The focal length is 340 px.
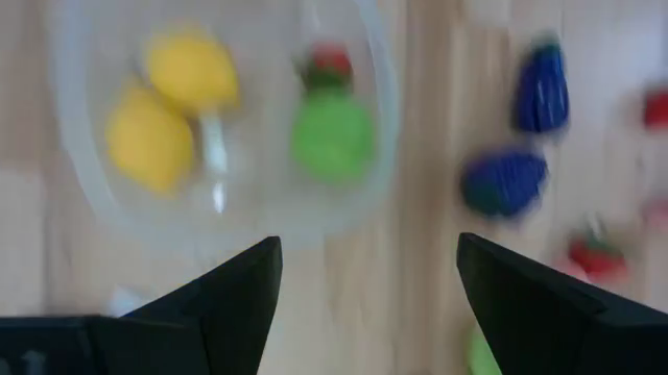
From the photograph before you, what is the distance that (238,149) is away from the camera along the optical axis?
8.63 inches

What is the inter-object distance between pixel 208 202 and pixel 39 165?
4.04 inches

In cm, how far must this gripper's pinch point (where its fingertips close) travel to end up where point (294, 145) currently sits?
10.1

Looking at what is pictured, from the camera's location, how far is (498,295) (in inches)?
3.26

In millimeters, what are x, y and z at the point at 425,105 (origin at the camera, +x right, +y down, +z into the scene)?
(63, -62, 242)

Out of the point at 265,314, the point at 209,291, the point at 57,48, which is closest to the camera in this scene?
the point at 209,291

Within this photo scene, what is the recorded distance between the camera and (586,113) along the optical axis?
0.864 feet

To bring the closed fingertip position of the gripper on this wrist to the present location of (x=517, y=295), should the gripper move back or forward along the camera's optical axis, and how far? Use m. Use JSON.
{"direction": "back", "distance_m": 0.034}

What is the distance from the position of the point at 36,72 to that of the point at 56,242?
0.104m

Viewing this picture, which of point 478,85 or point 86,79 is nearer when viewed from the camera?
point 86,79

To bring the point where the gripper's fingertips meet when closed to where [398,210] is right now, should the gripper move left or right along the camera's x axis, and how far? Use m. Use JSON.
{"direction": "right", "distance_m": 0.033}

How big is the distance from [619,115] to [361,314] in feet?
0.847

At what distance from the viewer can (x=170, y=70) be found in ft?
0.566

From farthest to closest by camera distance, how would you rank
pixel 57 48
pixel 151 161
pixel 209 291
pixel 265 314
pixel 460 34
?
1. pixel 460 34
2. pixel 57 48
3. pixel 151 161
4. pixel 265 314
5. pixel 209 291

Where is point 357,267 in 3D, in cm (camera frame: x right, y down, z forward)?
(1.4, 5.3, 23.7)

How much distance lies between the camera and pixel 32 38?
0.202 meters

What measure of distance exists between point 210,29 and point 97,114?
0.288 ft

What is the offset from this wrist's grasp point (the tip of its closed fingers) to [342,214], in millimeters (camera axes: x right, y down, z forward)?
(-6, -3, 125)

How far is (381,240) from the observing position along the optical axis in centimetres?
24.0

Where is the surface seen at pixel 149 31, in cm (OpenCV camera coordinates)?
(-11.7, -10.0, 21.0)

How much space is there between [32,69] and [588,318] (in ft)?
0.939

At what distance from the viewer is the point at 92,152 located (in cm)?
20.9

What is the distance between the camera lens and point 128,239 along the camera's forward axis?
8.40 inches

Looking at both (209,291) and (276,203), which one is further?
(276,203)

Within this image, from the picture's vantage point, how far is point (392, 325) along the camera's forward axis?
242 mm

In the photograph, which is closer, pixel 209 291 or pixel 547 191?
pixel 209 291
